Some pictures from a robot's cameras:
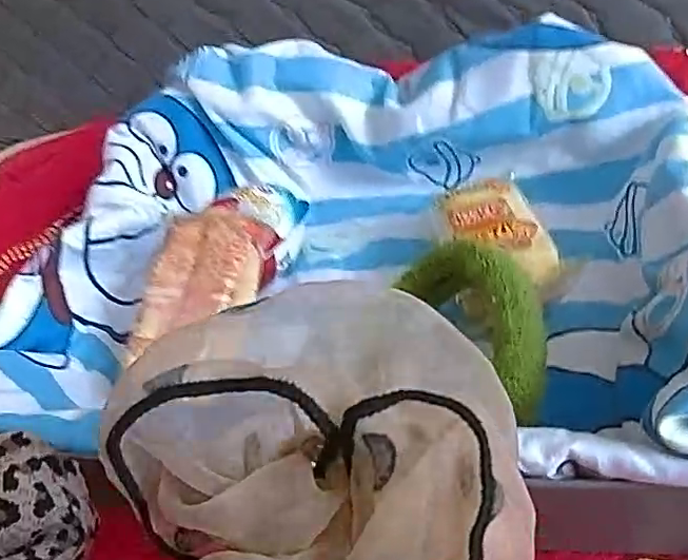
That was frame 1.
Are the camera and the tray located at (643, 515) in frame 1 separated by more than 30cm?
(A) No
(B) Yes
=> A
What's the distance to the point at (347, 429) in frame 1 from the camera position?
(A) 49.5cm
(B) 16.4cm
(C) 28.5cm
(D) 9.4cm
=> D
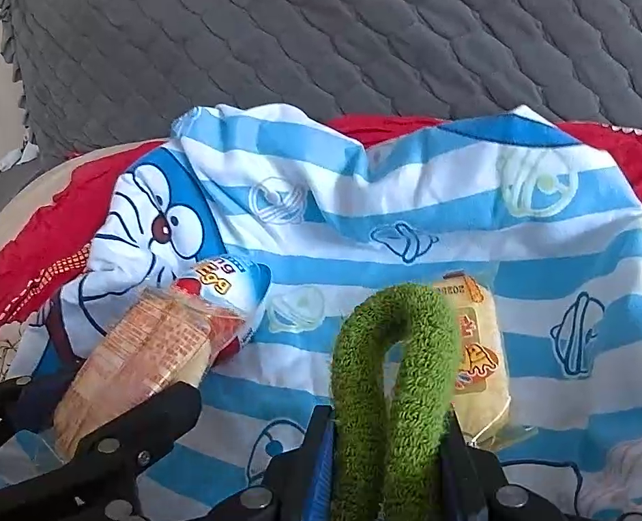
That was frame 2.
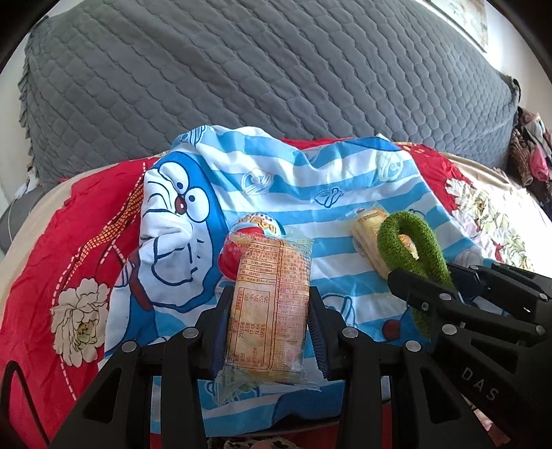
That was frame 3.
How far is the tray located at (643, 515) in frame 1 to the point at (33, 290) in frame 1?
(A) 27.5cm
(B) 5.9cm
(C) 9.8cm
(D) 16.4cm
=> A
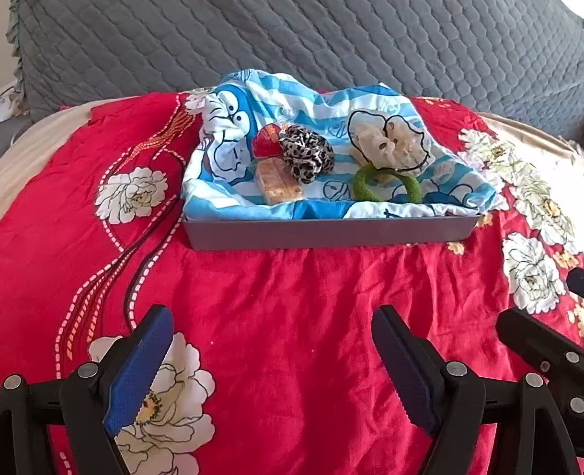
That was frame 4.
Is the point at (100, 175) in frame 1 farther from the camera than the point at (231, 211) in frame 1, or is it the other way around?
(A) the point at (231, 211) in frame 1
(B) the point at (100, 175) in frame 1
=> B
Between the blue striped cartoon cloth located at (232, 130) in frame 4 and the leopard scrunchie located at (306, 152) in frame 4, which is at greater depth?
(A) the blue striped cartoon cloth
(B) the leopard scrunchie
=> A
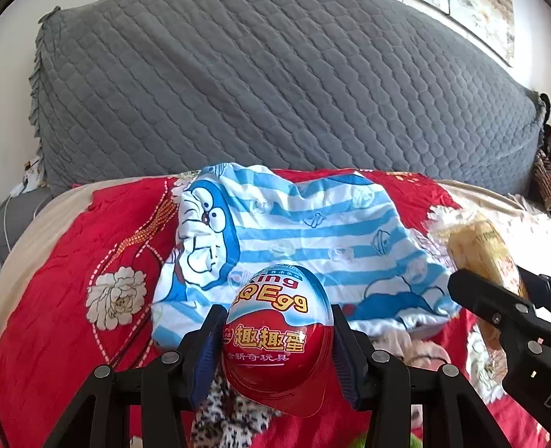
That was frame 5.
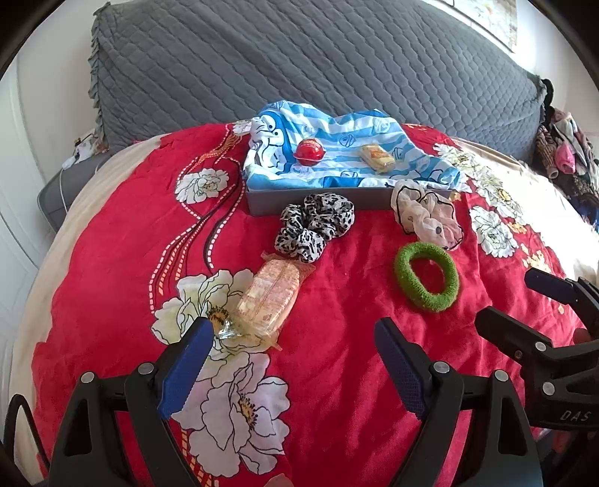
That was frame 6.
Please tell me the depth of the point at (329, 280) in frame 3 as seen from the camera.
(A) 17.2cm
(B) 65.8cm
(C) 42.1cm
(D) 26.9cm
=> A
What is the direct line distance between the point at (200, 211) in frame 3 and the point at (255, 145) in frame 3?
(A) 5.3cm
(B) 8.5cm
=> B
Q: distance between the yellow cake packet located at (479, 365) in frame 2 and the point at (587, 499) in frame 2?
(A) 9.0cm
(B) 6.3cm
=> B
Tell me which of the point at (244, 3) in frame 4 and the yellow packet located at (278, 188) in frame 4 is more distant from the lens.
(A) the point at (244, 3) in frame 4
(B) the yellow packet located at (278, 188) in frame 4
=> A
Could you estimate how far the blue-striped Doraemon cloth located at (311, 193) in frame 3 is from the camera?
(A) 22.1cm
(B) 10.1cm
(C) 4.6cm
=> A
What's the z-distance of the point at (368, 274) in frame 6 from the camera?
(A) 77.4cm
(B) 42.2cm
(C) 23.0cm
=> C
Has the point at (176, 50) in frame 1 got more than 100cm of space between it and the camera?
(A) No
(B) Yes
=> A
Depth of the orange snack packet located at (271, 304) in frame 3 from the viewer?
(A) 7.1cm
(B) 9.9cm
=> B
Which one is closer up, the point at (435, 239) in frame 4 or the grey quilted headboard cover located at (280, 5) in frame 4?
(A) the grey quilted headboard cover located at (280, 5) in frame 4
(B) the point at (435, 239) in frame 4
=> B
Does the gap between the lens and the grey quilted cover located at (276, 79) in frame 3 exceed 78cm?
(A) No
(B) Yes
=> A
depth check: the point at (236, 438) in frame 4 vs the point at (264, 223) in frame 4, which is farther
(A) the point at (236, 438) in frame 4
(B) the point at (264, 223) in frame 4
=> B
